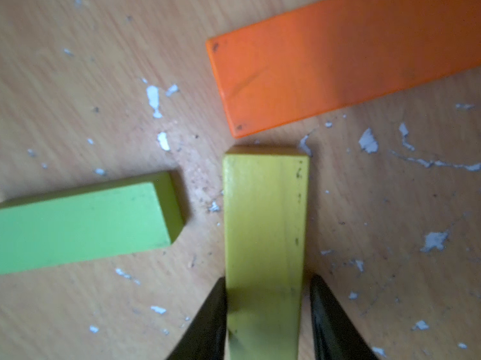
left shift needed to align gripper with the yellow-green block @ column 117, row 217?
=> Yes.
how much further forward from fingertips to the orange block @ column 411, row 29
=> 1.2 cm.
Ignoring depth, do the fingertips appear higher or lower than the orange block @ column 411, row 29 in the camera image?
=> Lower.
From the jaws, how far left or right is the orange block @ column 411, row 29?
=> Right: 4.3 cm.
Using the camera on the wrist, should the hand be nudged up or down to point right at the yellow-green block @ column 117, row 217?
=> Up.
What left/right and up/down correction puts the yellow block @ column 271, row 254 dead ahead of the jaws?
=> Right: 0.3 cm, then up: 2.5 cm.
